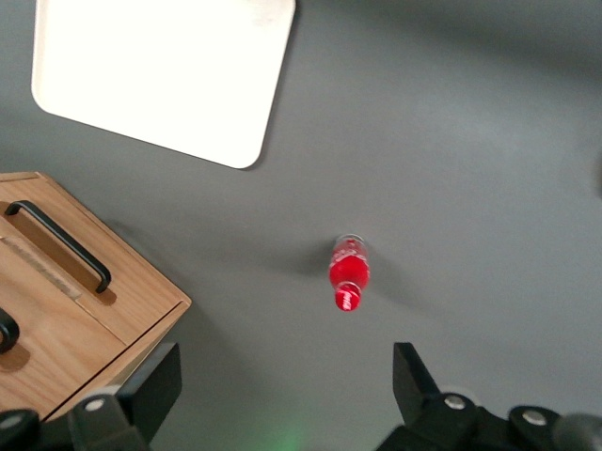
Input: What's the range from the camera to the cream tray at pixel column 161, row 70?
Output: The cream tray at pixel column 161, row 70 has a depth from the camera of 54.5 cm.
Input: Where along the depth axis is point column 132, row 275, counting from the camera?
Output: The distance from the camera to point column 132, row 275 is 57.1 cm.
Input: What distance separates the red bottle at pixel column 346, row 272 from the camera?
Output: The red bottle at pixel column 346, row 272 sits 44.0 cm from the camera.
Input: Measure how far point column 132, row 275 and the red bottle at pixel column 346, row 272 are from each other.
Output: distance from point column 132, row 275 to the red bottle at pixel column 346, row 272 is roughly 35.1 cm
